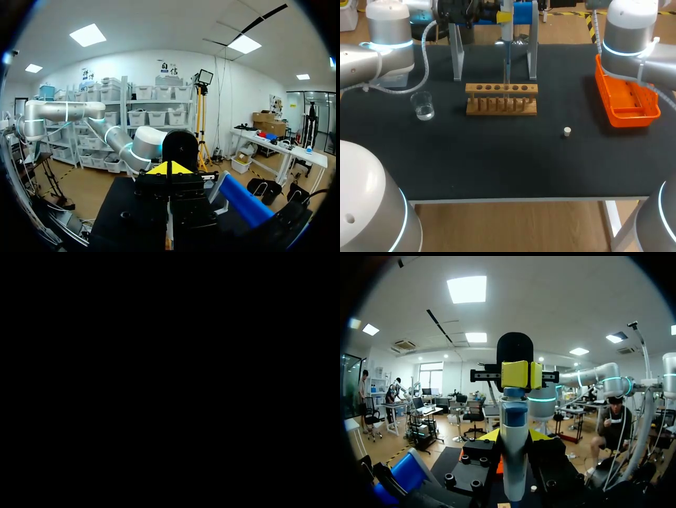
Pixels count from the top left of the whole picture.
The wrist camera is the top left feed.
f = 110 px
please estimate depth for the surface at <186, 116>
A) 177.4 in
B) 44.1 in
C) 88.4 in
C) 88.4 in

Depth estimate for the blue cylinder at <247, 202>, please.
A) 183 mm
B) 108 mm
A) 183 mm

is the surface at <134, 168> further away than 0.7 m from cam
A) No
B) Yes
A) No

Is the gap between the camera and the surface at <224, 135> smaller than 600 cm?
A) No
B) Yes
B) Yes

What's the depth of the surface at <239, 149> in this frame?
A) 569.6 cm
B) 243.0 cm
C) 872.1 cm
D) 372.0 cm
B) 243.0 cm

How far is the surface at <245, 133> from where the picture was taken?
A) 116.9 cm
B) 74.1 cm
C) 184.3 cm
C) 184.3 cm

